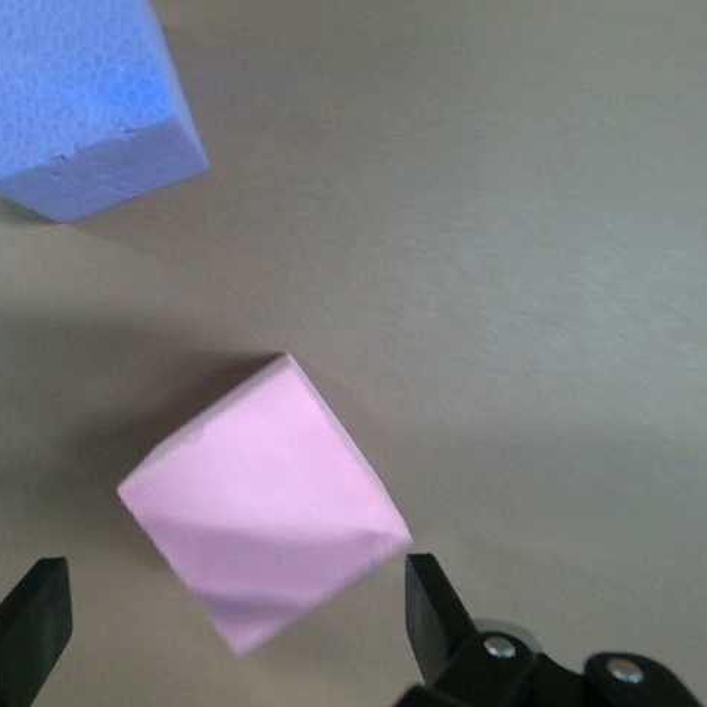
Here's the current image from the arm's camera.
(1) Lining up with the purple block at x=61, y=102 — what's the left/right and up/down move for the gripper? Give it in cm. Use signs: + is right and down.
Solution: (-4.7, -12.8)
